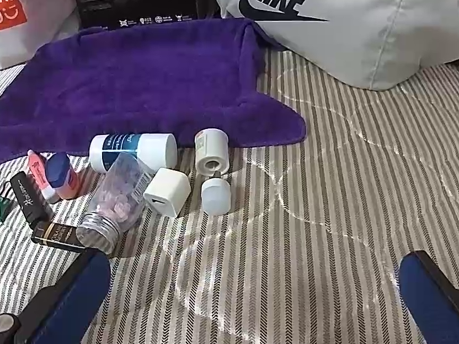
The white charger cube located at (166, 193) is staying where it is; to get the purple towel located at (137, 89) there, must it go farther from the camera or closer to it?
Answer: Closer.
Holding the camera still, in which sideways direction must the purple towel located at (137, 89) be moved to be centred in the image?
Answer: Right.
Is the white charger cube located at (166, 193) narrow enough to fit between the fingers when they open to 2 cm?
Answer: No.
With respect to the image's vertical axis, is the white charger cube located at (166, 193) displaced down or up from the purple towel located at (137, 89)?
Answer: Down.
